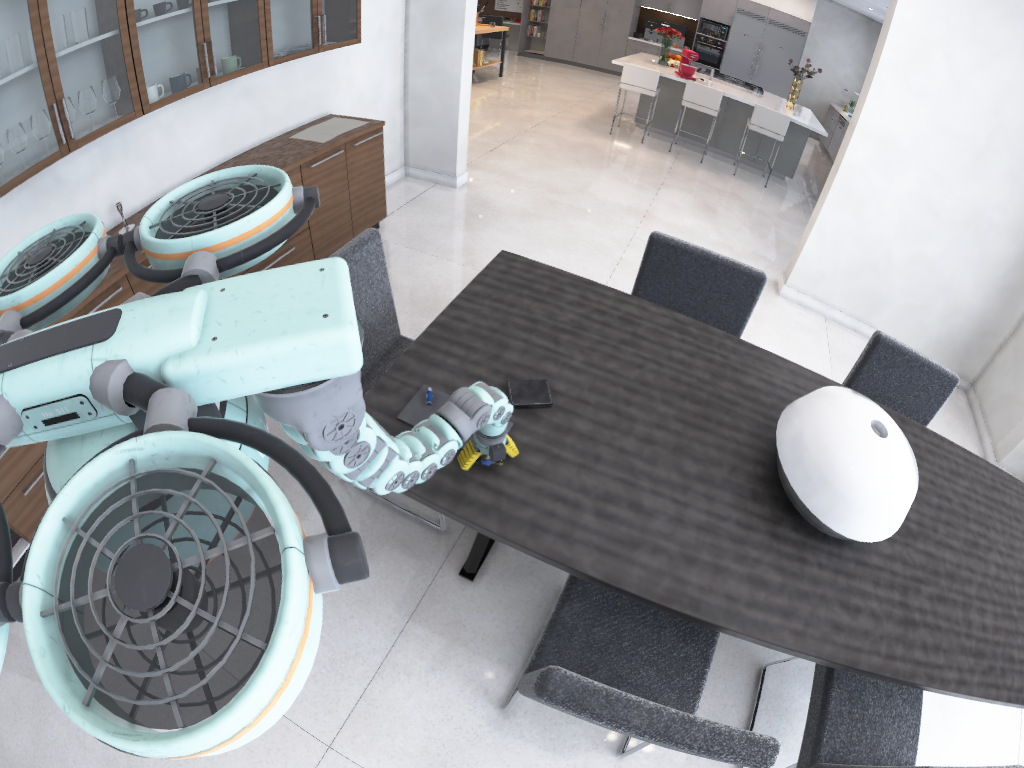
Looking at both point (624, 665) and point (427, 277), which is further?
point (427, 277)

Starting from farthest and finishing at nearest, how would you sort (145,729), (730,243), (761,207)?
(761,207) → (730,243) → (145,729)

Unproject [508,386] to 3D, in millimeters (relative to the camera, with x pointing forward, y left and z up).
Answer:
(1254, 9, -7)

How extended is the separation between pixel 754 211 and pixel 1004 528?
391.7 centimetres

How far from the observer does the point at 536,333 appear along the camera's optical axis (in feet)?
4.692

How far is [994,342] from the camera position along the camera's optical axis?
2.358 metres

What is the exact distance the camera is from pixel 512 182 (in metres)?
3.866

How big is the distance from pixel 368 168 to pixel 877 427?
2.883 m

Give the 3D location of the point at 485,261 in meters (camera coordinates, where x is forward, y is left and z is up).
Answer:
(2.987, 0.168, 0.778)

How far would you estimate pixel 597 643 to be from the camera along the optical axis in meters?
1.092

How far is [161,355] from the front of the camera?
36.5 centimetres

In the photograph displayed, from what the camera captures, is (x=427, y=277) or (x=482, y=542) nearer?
(x=482, y=542)

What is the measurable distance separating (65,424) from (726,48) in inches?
403.85

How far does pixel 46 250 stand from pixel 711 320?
1.930 meters

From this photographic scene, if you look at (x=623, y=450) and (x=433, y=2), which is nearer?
(x=623, y=450)

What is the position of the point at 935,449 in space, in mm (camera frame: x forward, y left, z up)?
(1265, -1546, -239)

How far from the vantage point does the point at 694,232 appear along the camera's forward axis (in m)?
3.624

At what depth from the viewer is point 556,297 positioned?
156.1 centimetres

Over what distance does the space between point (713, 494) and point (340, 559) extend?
1034 mm

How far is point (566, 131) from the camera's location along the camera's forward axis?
5056 millimetres

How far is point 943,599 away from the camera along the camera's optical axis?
88.2cm

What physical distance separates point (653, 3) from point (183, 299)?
34.207 feet

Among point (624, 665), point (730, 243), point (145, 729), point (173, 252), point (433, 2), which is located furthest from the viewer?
point (730, 243)
